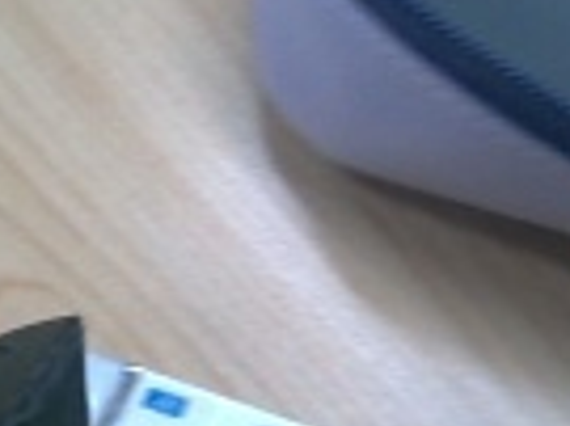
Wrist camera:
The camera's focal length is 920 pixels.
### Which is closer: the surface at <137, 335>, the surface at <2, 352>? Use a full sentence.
Of the surface at <137, 335> and the surface at <2, 352>, the camera is closer to the surface at <2, 352>.

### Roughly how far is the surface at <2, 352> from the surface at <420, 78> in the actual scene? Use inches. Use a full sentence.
Going straight from the surface at <2, 352> to the surface at <420, 78> covers 2.5 in.

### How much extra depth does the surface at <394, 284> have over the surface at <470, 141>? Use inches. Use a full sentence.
Depth-wise, the surface at <394, 284> exceeds the surface at <470, 141> by 0.9 in.

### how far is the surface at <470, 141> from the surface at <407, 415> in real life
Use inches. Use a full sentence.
A straight line from the surface at <407, 415> to the surface at <470, 141> would be 1.6 in long.

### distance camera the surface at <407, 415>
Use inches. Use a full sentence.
As far as I can tell, the surface at <407, 415> is 5.2 in from the camera.

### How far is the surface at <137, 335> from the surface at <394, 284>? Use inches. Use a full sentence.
The 3D distance between the surface at <137, 335> and the surface at <394, 284> comes to 1.6 in.

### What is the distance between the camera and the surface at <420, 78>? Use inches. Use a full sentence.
The camera is separated from the surface at <420, 78> by 4.7 in.

